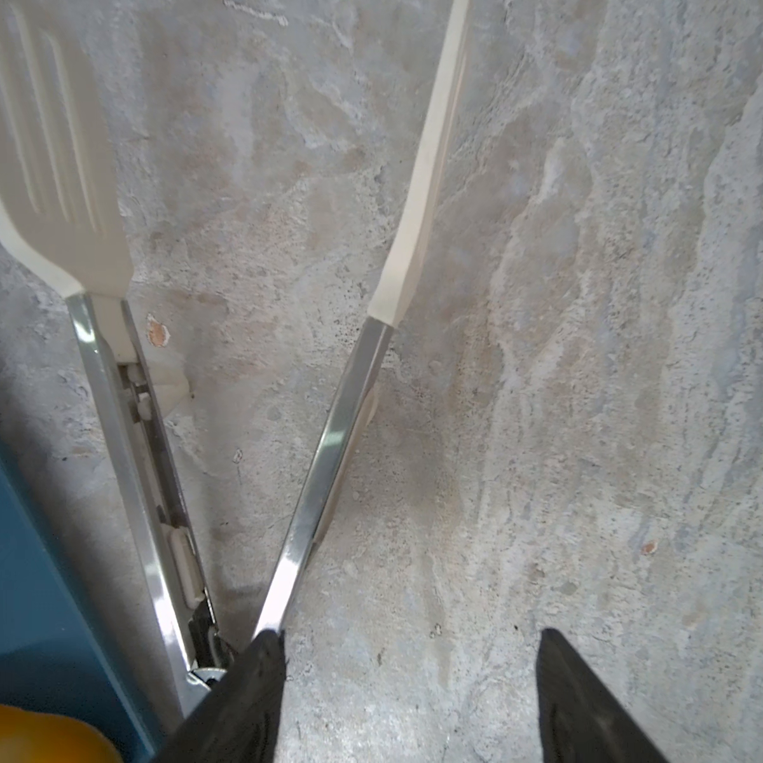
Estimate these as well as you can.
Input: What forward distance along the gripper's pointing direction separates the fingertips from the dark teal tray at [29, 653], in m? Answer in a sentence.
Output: The dark teal tray at [29, 653] lies ahead of the gripper tips, along the gripper axis, by 0.039 m.
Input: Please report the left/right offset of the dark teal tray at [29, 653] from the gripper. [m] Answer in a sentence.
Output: To line the gripper up with the dark teal tray at [29, 653], it needs to move 0.130 m left.
